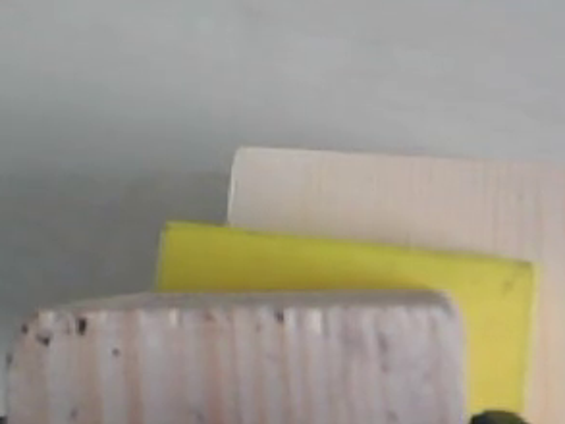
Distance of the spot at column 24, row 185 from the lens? 0.325 metres
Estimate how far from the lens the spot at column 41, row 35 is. 0.327 metres
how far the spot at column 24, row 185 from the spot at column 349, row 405 0.247 metres
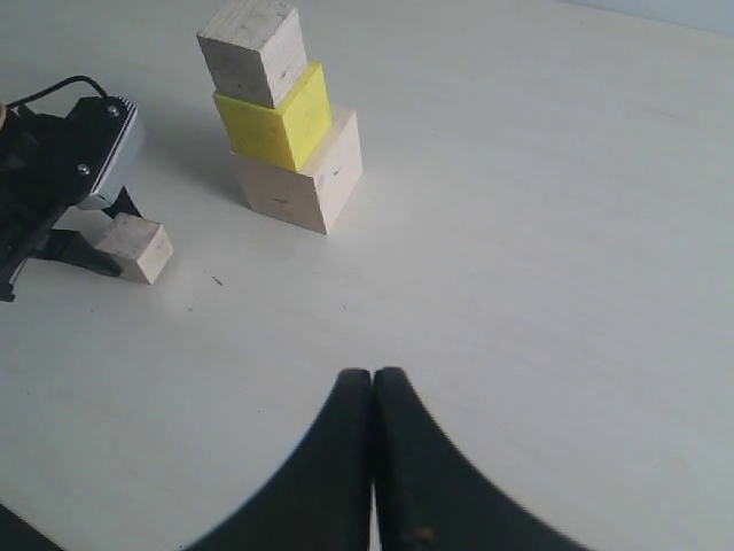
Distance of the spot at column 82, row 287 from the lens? 0.507 metres
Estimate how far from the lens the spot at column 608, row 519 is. 0.367 metres
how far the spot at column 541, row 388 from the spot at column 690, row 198 0.227 metres
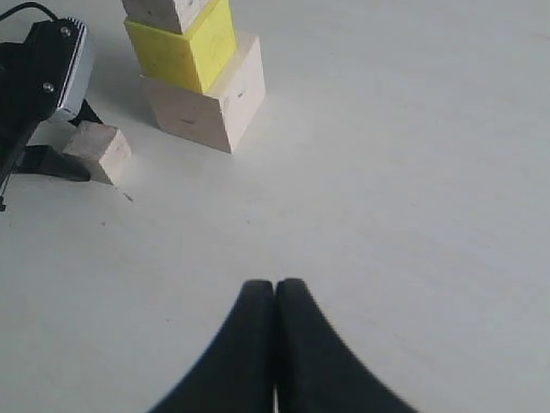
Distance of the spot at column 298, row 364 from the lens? 0.084 metres
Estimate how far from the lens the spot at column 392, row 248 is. 0.448 metres
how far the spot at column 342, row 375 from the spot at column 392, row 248 0.378 metres
